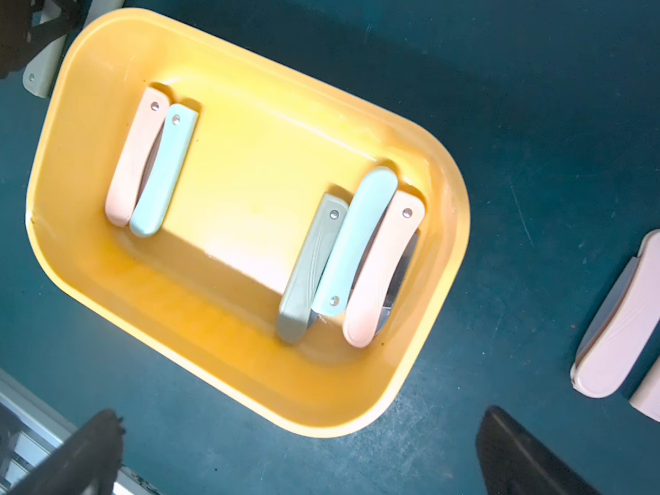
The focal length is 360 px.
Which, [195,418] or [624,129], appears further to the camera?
[195,418]

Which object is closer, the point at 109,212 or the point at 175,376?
the point at 109,212

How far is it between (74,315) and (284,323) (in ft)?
0.620

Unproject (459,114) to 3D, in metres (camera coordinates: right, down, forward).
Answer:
(0.080, -0.078, 0.238)

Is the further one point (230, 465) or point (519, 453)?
point (230, 465)

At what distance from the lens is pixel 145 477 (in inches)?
11.66

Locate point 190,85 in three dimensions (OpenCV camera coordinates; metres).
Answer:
(-0.101, -0.110, 0.248)

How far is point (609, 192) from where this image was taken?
23.4cm

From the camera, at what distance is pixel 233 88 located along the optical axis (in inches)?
9.67

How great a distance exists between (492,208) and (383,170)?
7.1 cm

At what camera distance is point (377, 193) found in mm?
238

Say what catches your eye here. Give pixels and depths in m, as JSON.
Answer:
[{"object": "outer pink knife", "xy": [632, 318], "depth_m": 0.233}, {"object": "pink-handled knife", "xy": [134, 165], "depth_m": 0.251}, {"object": "grey-green knife", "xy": [310, 271], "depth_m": 0.249}]

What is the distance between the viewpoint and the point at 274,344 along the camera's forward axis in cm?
25.3

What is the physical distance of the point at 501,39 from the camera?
0.756ft

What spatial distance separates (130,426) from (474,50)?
14.38 inches

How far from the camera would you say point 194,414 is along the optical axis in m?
0.284

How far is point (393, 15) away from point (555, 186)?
14.1 cm

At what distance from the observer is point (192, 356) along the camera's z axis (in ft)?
0.682
